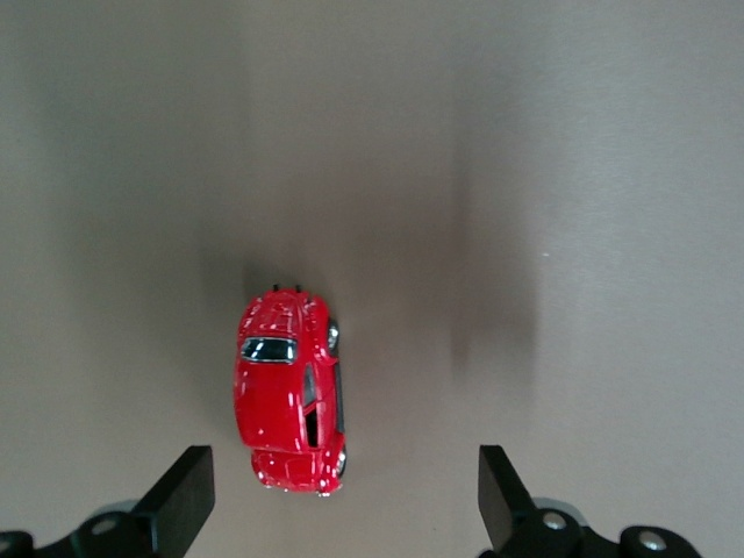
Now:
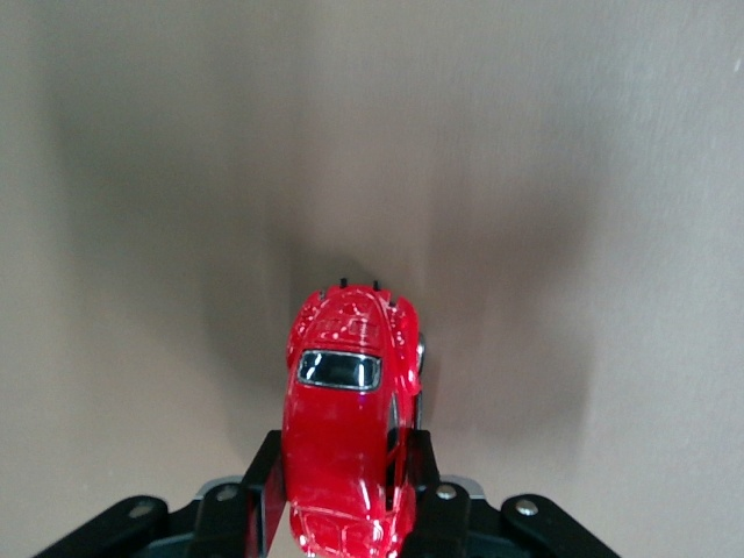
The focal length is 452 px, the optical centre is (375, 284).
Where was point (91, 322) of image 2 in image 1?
[132, 430]
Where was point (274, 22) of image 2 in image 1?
[250, 235]
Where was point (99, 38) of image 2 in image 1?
[124, 240]
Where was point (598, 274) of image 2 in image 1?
[476, 386]
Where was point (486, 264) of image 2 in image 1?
[408, 382]
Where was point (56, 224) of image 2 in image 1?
[99, 363]
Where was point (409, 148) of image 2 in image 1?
[349, 313]
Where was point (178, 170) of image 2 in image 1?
[191, 326]
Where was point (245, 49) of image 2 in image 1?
[232, 250]
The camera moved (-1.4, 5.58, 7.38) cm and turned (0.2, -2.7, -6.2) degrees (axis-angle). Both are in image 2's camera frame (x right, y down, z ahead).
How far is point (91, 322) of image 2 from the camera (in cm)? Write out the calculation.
In image 1: (132, 430)
Lens distortion: small
Without the rotation = (132, 430) rotated by (-0.2, 2.7, 6.2) degrees = (145, 403)
Parallax in y = 403 - 322 = 81 px
Pixels from centre = 403 - 284 = 119 px
Depth = (focal length * move down - pixels from centre * move ahead) / parallax = (452 * 5.58 - 119 * 7.38) / 81 = (2522.16 - 878.22) / 81 = 1643.94 / 81 = 20.3 cm
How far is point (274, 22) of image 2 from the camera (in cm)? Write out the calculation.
In image 1: (250, 235)
Lens distortion: small
Without the rotation = (250, 235) rotated by (-0.2, 2.7, 6.2) degrees = (278, 225)
Parallax in y = 225 - 22 = 203 px
Pixels from centre = 225 - 284 = -59 px
Depth = (focal length * move down - pixels from centre * move ahead) / parallax = (452 * 5.58 - (-59) * 7.38) / 203 = (2522.16 - (-435.42)) / 203 = 2957.58 / 203 = 14.6 cm
